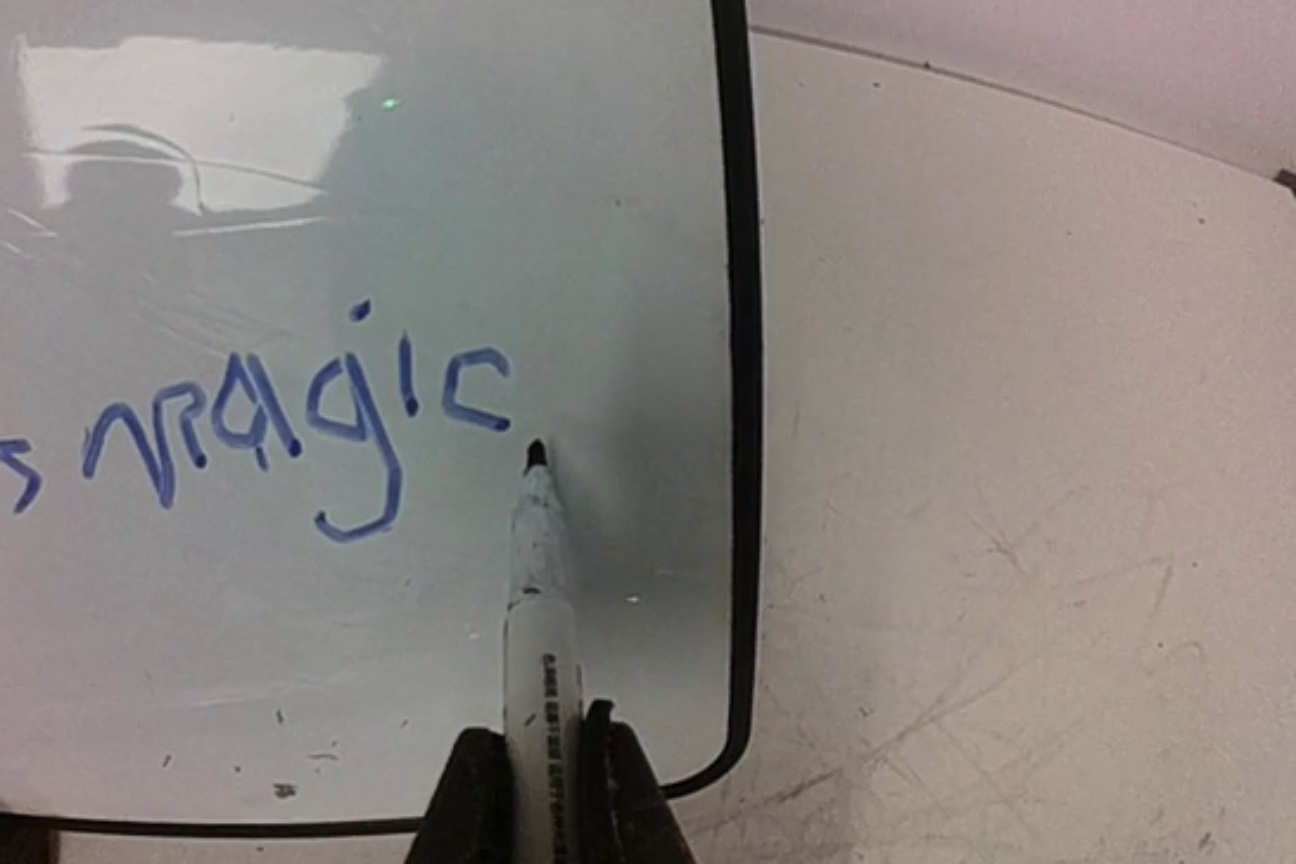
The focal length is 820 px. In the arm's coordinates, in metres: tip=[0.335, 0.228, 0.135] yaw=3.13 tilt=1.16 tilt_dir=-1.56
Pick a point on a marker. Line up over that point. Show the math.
Marker: pixel (544, 703)
Where the gripper would land: (558, 763)
Offset right in the picture ~ -0.002 m
Offset up in the picture ~ 0.006 m
Picture right, in the arm's axes = (cos(yaw), sin(yaw)) = (cos(3.13), sin(3.13)) = (-1.000, 0.012)
Picture up, in the arm's axes = (-sin(yaw), cos(yaw)) = (-0.012, -1.000)
Move = offset right * picture right + offset up * picture up = -0.002 * (-1.000, 0.012) + 0.006 * (-0.012, -1.000) = (0.002, -0.006) m
New position = tip + move = (0.335, 0.228) + (0.002, -0.006) = (0.337, 0.222) m
Length of the move = sqrt(0.002**2 + (-0.006)**2) = 0.006 m
Lined up already (within 0.02 m)? 0.006 < 0.02, so yes
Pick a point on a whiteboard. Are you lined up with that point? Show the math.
Whiteboard: pixel (221, 224)
Where the gripper would land: (558, 763)
Offset right in the picture ~ -0.054 m
Offset up in the picture ~ 0.076 m
Picture right, in the arm's axes = (cos(yaw), sin(yaw)) = (cos(3.13), sin(3.13)) = (-1.000, 0.012)
Picture up, in the arm's axes = (-sin(yaw), cos(yaw)) = (-0.012, -1.000)
Move = offset right * picture right + offset up * picture up = -0.054 * (-1.000, 0.012) + 0.076 * (-0.012, -1.000) = (0.053, -0.077) m
New position = tip + move = (0.335, 0.228) + (0.053, -0.077) = (0.388, 0.151) m
Length of the move = sqrt(0.053**2 + (-0.077)**2) = 0.093 m
Lined up (within 0.02 m)? 0.093 >= 0.02, so no
